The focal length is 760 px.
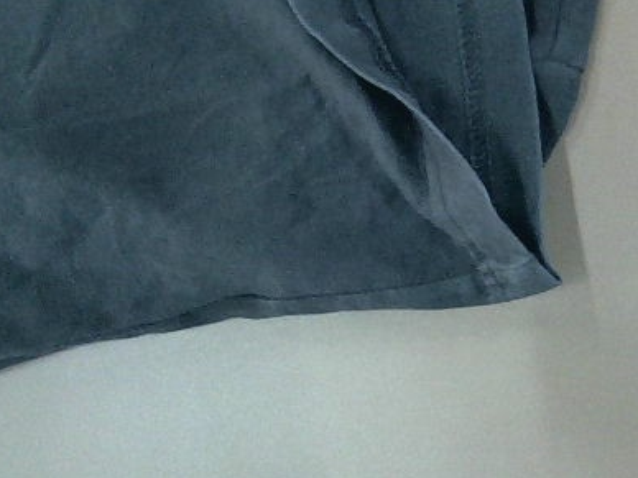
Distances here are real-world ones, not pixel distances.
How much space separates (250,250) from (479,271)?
0.280ft

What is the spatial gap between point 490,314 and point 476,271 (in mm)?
17

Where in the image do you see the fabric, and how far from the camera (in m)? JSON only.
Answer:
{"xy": [153, 112], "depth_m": 0.288}

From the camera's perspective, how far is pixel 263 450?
0.288 m

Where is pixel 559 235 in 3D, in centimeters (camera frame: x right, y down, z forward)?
(8.3, -0.1, 25.9)

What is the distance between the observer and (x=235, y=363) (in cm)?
29.0

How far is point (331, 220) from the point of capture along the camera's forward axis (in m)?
0.278

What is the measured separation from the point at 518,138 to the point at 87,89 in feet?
0.529

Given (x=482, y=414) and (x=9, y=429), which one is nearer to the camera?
(x=482, y=414)

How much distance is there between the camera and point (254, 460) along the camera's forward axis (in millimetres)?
290

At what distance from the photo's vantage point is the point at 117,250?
302 mm

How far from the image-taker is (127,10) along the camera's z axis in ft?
0.956

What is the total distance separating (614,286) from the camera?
255 millimetres

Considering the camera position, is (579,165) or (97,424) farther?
(97,424)

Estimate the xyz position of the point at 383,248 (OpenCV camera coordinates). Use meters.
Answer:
(0.023, 0.004, 0.273)

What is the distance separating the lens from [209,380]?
293 millimetres

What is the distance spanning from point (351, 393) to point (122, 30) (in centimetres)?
16.1
